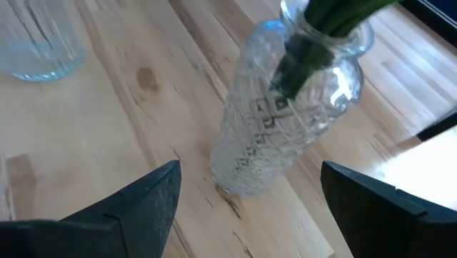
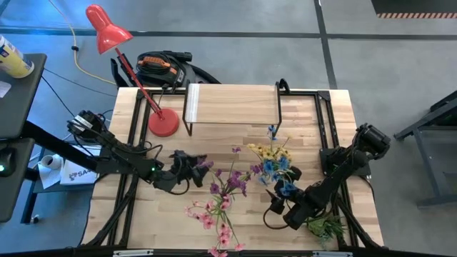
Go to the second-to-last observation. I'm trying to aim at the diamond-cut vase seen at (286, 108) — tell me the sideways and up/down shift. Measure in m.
0.013 m to the right / 0.031 m up
